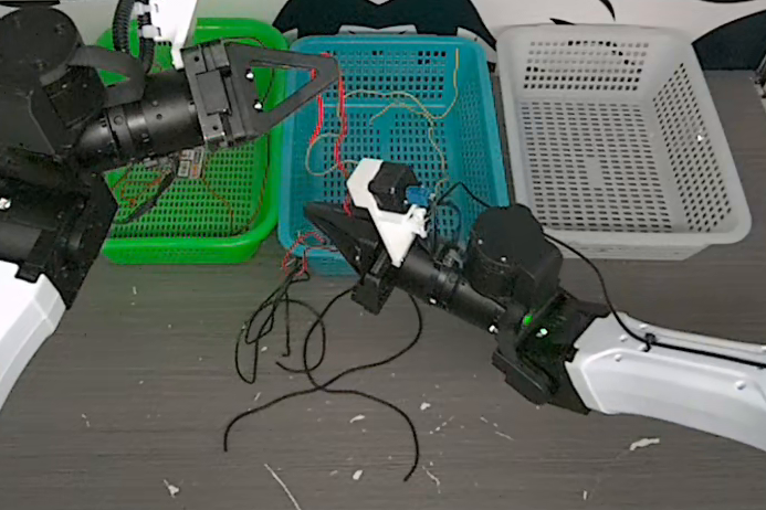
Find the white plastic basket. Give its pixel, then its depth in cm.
(619, 139), 116.3 cm
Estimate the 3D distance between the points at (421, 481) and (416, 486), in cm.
0.8
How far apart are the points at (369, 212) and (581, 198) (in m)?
0.52
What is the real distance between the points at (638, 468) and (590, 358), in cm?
35.4
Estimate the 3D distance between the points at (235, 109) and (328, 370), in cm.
48.5
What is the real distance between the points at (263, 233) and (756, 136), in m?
0.75
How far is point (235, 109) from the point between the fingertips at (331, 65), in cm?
7.8
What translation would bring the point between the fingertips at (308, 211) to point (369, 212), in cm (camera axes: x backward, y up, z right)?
10.0, 0.5, 5.2
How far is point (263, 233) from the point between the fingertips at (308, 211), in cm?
19.6
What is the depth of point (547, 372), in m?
0.65
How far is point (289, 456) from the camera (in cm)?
88.4
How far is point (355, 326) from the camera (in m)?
0.97
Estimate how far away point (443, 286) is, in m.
0.69
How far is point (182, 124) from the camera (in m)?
0.55
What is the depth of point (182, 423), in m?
0.90
